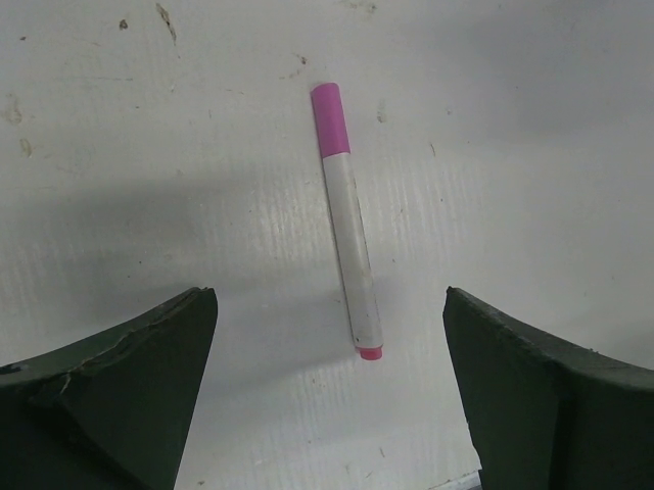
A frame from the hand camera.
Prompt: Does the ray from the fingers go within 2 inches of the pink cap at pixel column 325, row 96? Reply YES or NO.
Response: YES

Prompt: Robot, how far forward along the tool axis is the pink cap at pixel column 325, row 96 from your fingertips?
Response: 8.0 centimeters

